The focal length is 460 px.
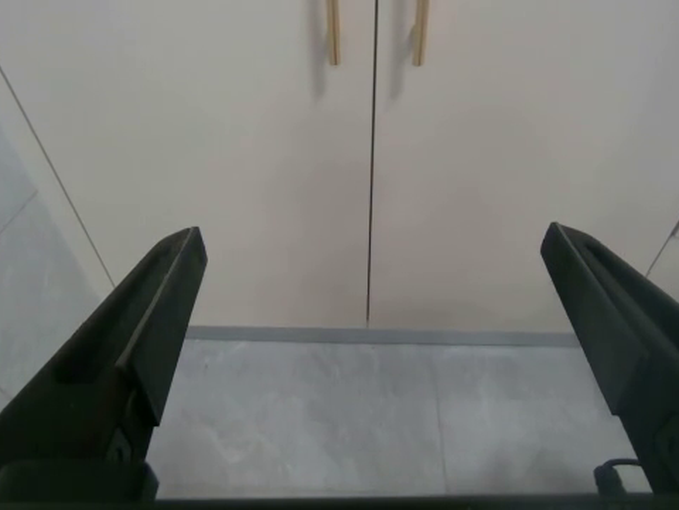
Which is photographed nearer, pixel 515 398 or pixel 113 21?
pixel 113 21

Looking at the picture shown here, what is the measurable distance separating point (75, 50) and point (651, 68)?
576 millimetres

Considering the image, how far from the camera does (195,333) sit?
0.863 meters

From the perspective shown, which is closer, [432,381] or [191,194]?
[191,194]

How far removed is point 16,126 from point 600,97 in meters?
0.647

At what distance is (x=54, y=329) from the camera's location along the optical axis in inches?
25.00

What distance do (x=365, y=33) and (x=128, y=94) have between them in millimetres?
261

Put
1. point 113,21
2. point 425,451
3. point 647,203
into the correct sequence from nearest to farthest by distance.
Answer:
1. point 113,21
2. point 647,203
3. point 425,451

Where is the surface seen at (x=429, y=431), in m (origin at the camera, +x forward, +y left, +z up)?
(0.755, -0.147, -0.290)

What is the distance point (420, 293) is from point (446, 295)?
0.039m

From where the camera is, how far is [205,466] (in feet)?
2.364

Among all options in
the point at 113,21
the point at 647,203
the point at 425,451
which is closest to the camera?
the point at 113,21

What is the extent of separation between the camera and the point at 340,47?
45.4cm

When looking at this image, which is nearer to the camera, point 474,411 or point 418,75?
point 418,75

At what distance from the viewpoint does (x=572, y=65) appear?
45.4 centimetres

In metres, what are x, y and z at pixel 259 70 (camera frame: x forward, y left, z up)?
(0.474, 0.082, 0.188)

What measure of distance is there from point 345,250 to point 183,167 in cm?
23.6

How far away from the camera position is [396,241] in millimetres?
629

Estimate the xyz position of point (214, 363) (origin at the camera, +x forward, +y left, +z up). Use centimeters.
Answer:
(84.4, 22.9, -19.8)

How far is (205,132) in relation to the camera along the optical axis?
52.7 centimetres

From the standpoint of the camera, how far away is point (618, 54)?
443mm

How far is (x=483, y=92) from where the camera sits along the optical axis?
0.478 m

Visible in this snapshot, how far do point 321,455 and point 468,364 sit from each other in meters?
0.307
